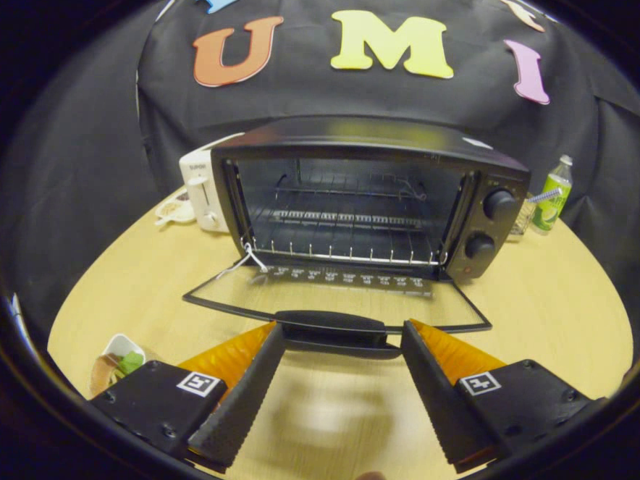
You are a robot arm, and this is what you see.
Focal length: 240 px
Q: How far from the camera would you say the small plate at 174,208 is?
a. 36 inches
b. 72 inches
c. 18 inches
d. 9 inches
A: c
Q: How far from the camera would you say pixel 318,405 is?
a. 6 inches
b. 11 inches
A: a
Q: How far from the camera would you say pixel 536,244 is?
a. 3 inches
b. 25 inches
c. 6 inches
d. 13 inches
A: d
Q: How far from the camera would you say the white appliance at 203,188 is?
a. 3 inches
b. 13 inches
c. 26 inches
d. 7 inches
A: b
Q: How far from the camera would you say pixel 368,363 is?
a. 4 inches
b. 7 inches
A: b
